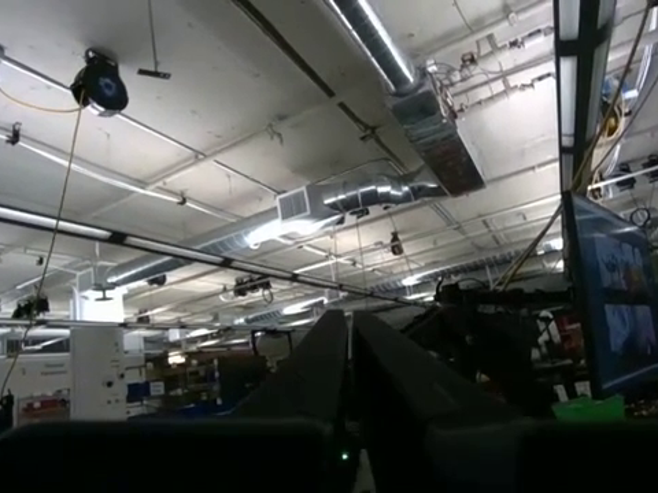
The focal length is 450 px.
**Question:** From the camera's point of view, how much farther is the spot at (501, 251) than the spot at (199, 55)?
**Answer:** 9.9 ft

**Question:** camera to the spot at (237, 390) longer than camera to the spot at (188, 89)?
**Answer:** yes

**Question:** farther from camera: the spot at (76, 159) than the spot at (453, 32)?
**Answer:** yes

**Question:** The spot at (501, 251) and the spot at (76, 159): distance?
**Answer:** 15.2 ft

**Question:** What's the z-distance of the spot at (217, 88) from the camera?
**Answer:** 9.0 ft

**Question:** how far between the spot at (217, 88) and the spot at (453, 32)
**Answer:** 4.7 ft

